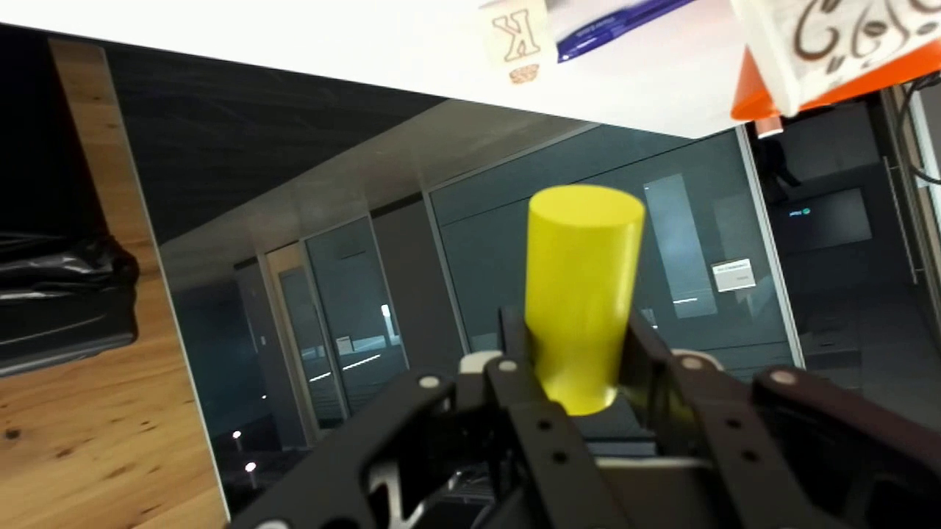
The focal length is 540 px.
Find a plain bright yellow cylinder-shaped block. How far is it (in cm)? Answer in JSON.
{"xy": [586, 217], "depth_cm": 13.2}
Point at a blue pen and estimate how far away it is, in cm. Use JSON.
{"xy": [592, 35], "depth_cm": 29.0}
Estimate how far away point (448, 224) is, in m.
3.989
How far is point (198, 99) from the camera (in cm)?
192.0
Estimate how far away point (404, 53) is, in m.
0.275
